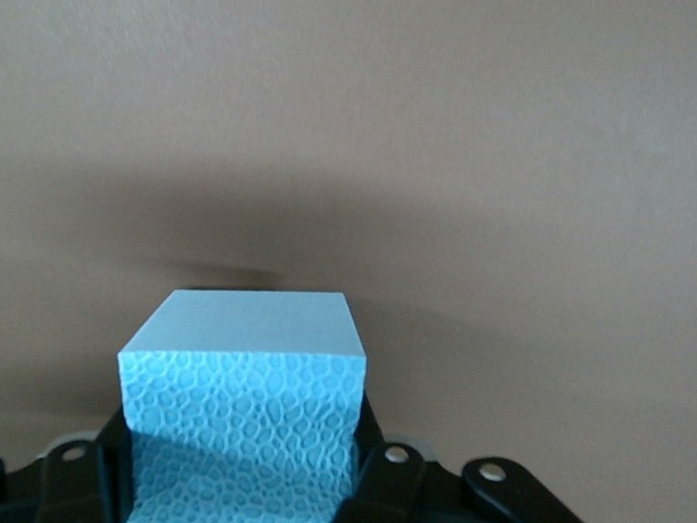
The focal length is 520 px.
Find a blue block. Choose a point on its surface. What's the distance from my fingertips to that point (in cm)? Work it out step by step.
Where the fingertips would meet: pixel (249, 404), depth ≈ 16.4 cm
Blue block: pixel (243, 380), depth ≈ 12.6 cm
Forward = object depth − fingertip depth = 12.6 − 16.4 = -3.8 cm
Right of the fingertips ≈ 0.1 cm
Down from the fingertips ≈ -2.0 cm
Total distance = √(forward² + right² + down²) = √((-3.8)² + 0.1² + (-2.0)²) = 4.3 cm
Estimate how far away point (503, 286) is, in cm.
22.5
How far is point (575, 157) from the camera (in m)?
0.216
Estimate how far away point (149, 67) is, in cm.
18.7
